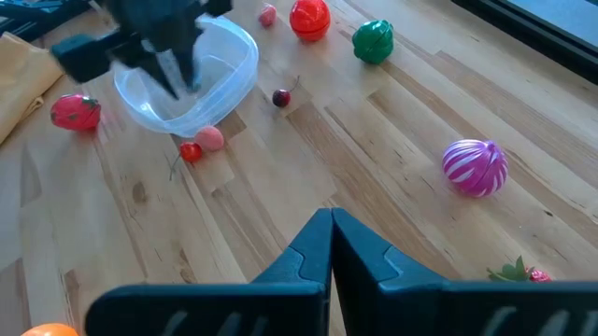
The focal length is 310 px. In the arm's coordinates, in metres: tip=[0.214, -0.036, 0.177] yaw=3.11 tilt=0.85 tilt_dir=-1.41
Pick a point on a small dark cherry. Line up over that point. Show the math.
Small dark cherry: pixel (281, 97)
Where the gripper would land: (360, 284)
Offset right in the picture: about -0.078 m
Offset up in the picture: about 0.222 m
Picture right, in the arm's axes = (cos(yaw), sin(yaw)) = (cos(3.11), sin(3.11)) = (-1.000, 0.032)
Picture up, in the arm's axes = (-sin(yaw), cos(yaw)) = (-0.032, -1.000)
Move = offset right * picture right + offset up * picture up = -0.078 * (-1.000, 0.032) + 0.222 * (-0.032, -1.000) = (0.071, -0.224) m
Target = tip + move = (0.214, -0.036) + (0.071, -0.224) = (0.285, -0.260) m
Distance to move = sqrt(0.071^2 + (-0.224)^2) = 0.235 m
Lined up before moving (within 0.02 m)? 0.235 >= 0.02, so no
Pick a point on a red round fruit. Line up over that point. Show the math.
Red round fruit: pixel (308, 18)
Where the gripper would land: (360, 284)
Offset right in the picture: about -0.039 m
Offset up in the picture: about 0.337 m
Picture right, in the arm's axes = (cos(yaw), sin(yaw)) = (cos(3.11), sin(3.11)) = (-1.000, 0.032)
Picture up, in the arm's axes = (-sin(yaw), cos(yaw)) = (-0.032, -1.000)
Move = offset right * picture right + offset up * picture up = -0.039 * (-1.000, 0.032) + 0.337 * (-0.032, -1.000) = (0.028, -0.338) m
Target = tip + move = (0.214, -0.036) + (0.028, -0.338) = (0.242, -0.374) m
Distance to move = sqrt(0.028^2 + (-0.338)^2) = 0.339 m
Lined up before moving (within 0.02 m)? 0.339 >= 0.02, so no
